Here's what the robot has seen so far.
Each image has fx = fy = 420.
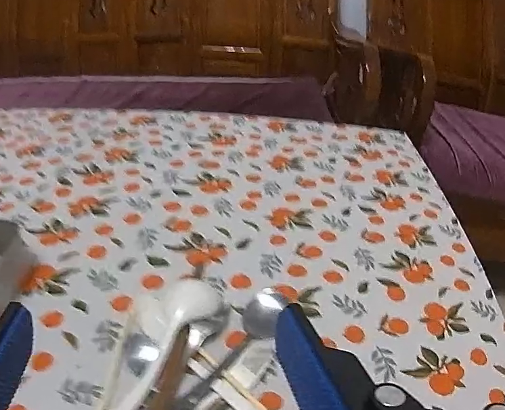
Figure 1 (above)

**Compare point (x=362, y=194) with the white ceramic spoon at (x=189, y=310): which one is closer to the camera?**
The white ceramic spoon at (x=189, y=310).

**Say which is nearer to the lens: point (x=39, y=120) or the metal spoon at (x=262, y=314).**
The metal spoon at (x=262, y=314).

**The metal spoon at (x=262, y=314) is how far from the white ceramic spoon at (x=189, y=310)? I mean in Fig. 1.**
6.4 centimetres.

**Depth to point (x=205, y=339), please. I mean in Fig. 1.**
34.9 centimetres.

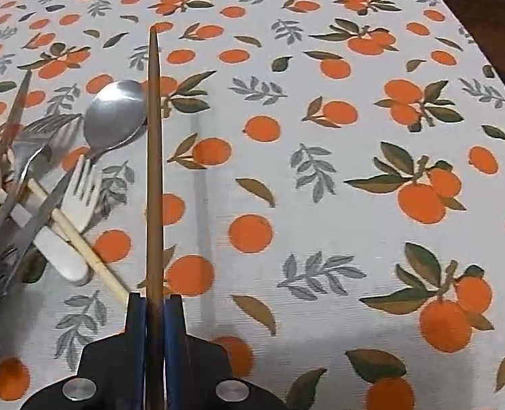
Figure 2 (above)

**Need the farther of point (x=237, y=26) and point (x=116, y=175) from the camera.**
Point (x=237, y=26).

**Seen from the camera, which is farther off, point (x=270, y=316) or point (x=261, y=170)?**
Point (x=261, y=170).

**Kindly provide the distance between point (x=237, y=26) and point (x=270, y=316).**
23.1 centimetres.

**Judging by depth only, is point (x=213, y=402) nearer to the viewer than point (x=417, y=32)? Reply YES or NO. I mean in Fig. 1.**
YES.

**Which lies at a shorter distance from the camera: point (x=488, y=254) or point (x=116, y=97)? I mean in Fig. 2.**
Point (x=488, y=254).

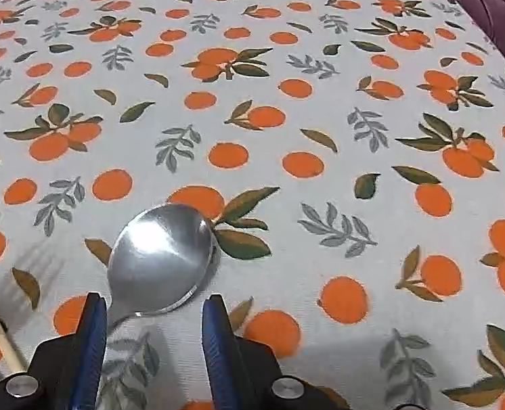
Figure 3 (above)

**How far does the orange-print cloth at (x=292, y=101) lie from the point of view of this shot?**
24.9 centimetres.

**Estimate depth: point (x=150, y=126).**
23.2 centimetres.

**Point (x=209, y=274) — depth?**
17.2 centimetres.

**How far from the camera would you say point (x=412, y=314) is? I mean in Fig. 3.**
16.2 centimetres.

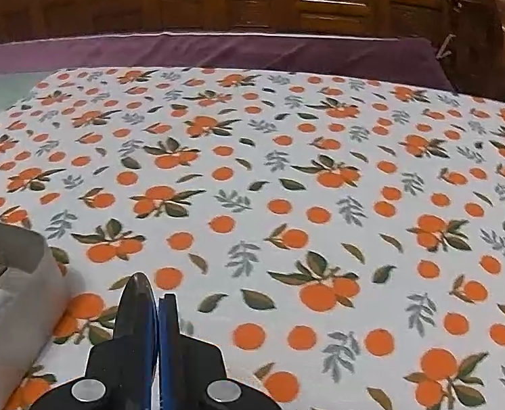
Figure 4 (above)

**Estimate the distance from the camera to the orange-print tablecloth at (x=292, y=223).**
34.7 centimetres.

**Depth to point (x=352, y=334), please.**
26.3 centimetres.

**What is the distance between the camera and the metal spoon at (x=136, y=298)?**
11.3 centimetres.

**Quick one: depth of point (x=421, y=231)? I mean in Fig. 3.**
19.0 centimetres.

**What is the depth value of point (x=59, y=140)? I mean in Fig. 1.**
64.8 centimetres.

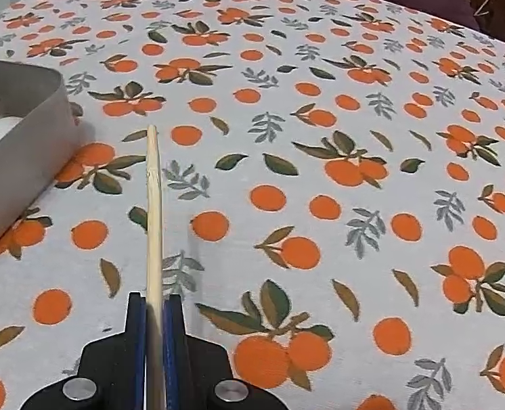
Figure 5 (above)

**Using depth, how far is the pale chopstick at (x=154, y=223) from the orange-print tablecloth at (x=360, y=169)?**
17.2 centimetres.

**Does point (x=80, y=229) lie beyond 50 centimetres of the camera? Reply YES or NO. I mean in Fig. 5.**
NO.

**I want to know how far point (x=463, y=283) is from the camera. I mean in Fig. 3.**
17.2 centimetres.

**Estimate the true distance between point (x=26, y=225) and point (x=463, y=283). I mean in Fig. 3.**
21.1 centimetres.

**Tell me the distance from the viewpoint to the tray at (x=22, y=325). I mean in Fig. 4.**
22.1 centimetres.

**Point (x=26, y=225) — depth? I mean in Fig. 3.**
18.4 centimetres.

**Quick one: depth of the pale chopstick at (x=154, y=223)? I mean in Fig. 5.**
14.3 centimetres.

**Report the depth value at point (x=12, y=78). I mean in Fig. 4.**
68.4 centimetres.

